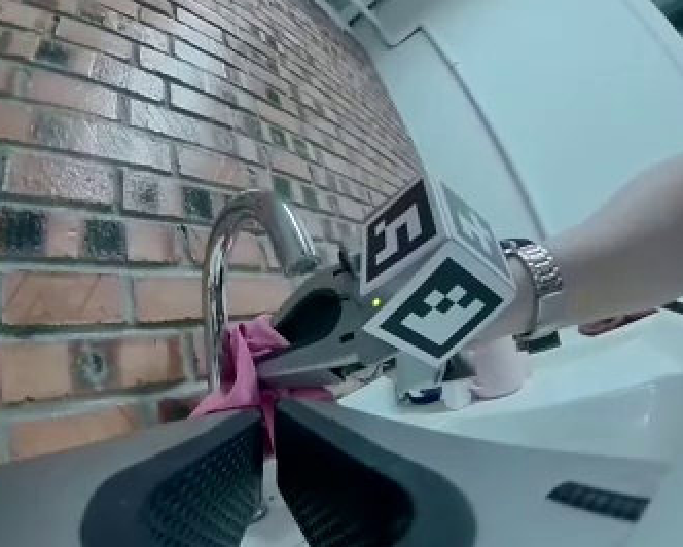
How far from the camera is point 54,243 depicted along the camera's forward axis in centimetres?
20.1

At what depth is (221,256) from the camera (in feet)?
0.80

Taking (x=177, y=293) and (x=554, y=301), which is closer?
(x=554, y=301)

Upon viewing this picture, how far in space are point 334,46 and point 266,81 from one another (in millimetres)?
787

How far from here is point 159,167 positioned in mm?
318

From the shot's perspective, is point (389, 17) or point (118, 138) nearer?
point (118, 138)

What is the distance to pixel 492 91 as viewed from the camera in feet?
4.44

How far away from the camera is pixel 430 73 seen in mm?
1505

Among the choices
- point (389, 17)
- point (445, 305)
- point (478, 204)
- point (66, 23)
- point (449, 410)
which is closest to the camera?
point (445, 305)

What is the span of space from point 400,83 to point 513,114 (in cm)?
63.6

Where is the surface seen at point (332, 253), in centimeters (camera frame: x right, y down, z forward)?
(-1.6, -3.7, 58.3)

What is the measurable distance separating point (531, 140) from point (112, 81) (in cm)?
157.4

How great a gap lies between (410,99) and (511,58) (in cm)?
55.9

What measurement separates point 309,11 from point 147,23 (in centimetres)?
105.4

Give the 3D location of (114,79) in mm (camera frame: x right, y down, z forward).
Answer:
(-281, -254, 283)

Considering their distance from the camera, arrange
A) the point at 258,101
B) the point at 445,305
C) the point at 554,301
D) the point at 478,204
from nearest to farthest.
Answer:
1. the point at 445,305
2. the point at 554,301
3. the point at 258,101
4. the point at 478,204

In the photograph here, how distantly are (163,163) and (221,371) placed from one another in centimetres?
26.3

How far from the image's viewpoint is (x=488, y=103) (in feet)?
4.49

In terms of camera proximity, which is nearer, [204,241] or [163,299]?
[163,299]

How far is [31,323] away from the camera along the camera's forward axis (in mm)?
172

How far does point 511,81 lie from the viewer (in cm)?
130.6

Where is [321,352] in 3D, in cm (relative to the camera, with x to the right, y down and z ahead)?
(-1.2, 5.5, 21.2)

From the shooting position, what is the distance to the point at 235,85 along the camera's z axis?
1.619 feet
